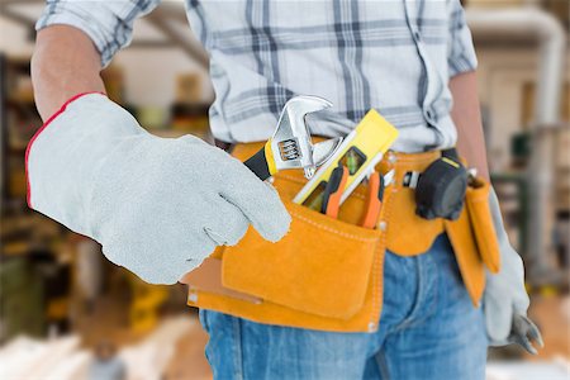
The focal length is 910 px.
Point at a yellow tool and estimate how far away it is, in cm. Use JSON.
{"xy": [352, 157], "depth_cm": 108.0}
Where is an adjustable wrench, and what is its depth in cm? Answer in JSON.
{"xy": [294, 141], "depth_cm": 92.8}
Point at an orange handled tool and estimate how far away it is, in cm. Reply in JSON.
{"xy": [335, 191], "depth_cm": 106.9}
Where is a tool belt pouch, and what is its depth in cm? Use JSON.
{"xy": [299, 269], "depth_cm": 108.0}
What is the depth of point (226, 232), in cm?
87.4
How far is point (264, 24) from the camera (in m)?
1.092
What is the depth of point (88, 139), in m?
0.885
